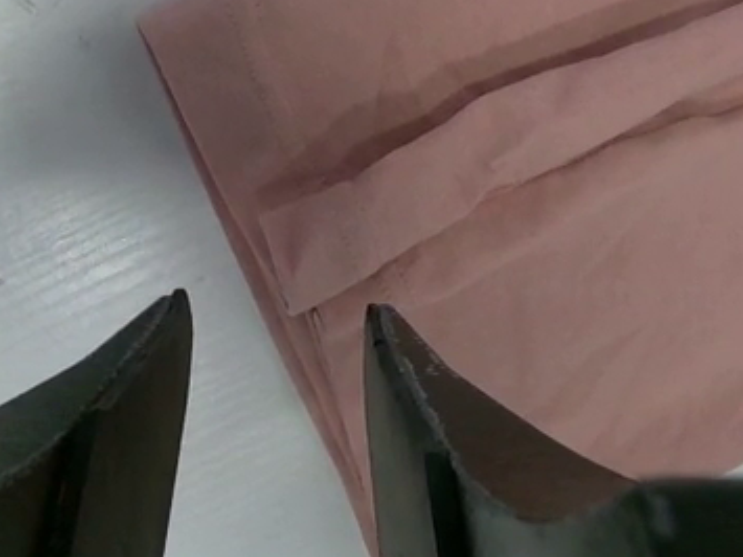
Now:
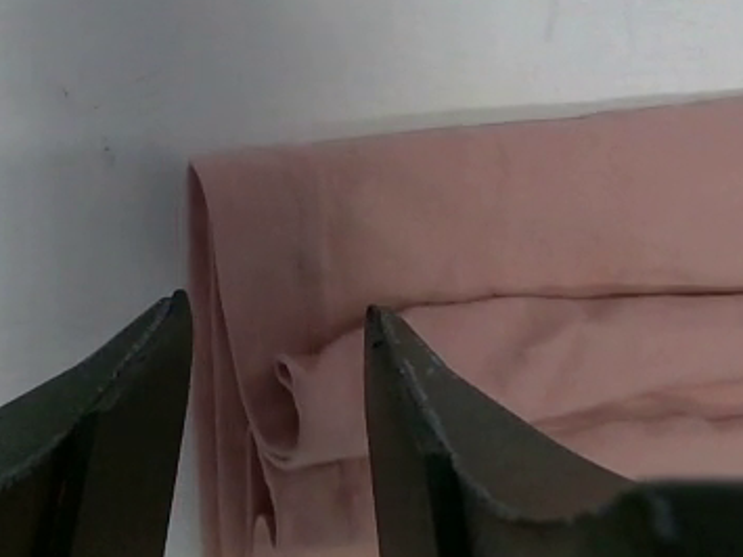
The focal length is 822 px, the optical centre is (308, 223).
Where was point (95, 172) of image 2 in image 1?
[78, 61]
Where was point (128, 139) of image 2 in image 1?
[95, 22]
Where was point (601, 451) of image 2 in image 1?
[616, 170]
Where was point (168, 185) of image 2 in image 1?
[144, 51]
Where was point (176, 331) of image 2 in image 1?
on the gripper
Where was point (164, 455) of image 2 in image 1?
on the gripper
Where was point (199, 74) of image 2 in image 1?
out of view
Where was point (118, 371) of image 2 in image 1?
on the gripper
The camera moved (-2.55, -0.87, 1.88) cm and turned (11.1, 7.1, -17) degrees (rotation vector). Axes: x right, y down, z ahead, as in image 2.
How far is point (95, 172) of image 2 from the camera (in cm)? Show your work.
Same point in image 1: (78, 61)
Lens distortion: small
Corrected for the turn = (78, 61) rotated by (-11.1, -7.1, 17) degrees = (9, 141)
Parallax in x = 9 − 95 = -86 px
Pixels from centre = 9 − 308 = -299 px
Depth = (focal length × move right − pixels from centre × move ahead) ÷ parallax = (822 × (-2.55) − (-299) × 1.88) ÷ (-86) = (-2096.1 − (-562.12)) ÷ (-86) = -1533.98 ÷ (-86) = 17.8 cm
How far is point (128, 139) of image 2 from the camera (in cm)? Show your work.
Same point in image 1: (95, 22)
Lens distortion: small
Corrected for the turn = (95, 22) rotated by (-11.1, -7.1, 17) degrees = (39, 111)
Parallax in x = 39 − 128 = -89 px
Pixels from centre = 39 − 308 = -269 px
Depth = (focal length × move right − pixels from centre × move ahead) ÷ parallax = (822 × (-2.55) − (-269) × 1.88) ÷ (-89) = (-2096.1 − (-505.72)) ÷ (-89) = -1590.38 ÷ (-89) = 17.9 cm
